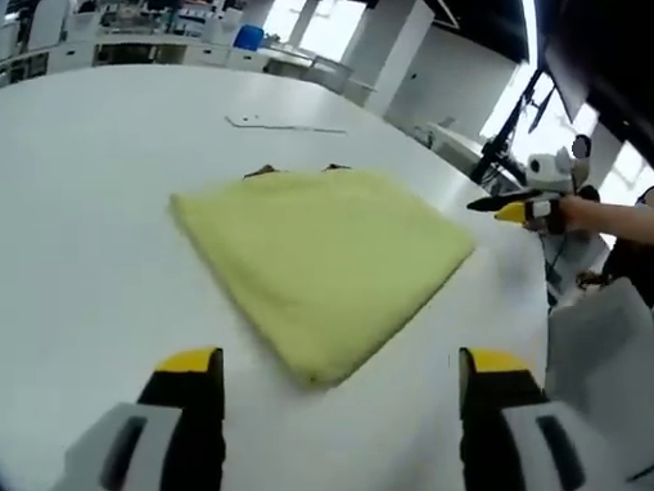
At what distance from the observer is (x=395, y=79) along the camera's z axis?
3.984m

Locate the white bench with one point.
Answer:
[44,232]

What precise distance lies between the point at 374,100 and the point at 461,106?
169.5cm

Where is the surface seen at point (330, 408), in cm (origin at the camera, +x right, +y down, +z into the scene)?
(0.1, 9.8, 14.2)

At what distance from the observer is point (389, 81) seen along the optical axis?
3.955 m

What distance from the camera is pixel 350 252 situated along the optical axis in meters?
0.256

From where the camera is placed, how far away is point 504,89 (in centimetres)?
348.3

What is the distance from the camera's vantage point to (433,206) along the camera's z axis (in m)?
0.449

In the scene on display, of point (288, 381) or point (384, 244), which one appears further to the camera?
point (384, 244)

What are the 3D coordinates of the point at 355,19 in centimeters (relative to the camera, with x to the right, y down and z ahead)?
(54.5, -479.2, 426.7)

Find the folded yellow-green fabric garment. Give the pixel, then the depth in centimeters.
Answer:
[320, 257], 23.4 centimeters

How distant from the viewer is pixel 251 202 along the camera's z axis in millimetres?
252

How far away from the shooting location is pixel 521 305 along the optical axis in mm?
320

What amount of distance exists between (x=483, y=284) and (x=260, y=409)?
0.315 metres

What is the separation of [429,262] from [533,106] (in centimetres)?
204.3

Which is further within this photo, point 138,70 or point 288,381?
point 138,70

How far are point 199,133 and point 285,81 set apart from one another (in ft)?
2.476

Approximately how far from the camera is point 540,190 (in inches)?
13.39

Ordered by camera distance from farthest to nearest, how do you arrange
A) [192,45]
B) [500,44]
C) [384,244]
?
1. [500,44]
2. [192,45]
3. [384,244]
